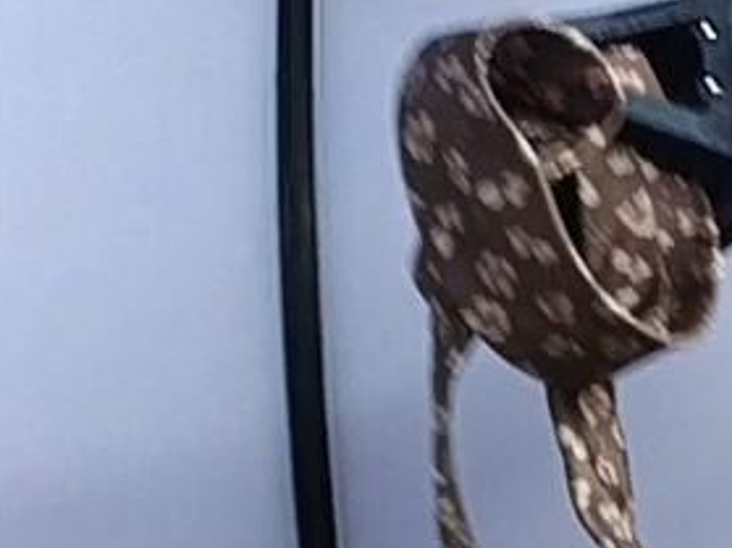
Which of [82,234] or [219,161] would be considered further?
[219,161]

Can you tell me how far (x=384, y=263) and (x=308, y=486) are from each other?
238 millimetres

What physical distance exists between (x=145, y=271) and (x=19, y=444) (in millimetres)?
193

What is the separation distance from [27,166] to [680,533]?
0.606 metres

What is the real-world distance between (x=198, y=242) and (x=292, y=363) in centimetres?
16.6

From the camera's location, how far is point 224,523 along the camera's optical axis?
0.817 meters

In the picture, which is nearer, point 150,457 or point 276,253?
point 150,457

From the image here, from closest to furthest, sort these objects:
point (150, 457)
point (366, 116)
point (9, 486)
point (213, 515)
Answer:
1. point (9, 486)
2. point (150, 457)
3. point (213, 515)
4. point (366, 116)

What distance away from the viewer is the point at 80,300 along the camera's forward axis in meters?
0.714

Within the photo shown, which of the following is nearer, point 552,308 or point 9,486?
point 552,308

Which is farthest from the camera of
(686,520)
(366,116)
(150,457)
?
(366,116)

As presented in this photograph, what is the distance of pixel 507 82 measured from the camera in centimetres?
24.7

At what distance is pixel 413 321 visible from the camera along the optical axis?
2.809 ft

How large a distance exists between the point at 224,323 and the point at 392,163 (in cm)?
22.3

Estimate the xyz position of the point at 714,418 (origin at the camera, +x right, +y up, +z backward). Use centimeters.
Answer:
(27.8, -11.5, -67.6)

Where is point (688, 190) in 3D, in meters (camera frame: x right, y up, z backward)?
(0.094, 0.025, -0.251)

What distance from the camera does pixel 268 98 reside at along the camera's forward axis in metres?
0.920

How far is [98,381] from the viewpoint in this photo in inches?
28.36

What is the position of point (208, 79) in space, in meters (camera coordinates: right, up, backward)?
(-0.155, 0.186, -0.852)

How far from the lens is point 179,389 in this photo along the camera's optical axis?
0.794m

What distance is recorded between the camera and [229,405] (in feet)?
2.753

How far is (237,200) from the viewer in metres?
0.873

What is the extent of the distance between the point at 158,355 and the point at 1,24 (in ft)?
1.014
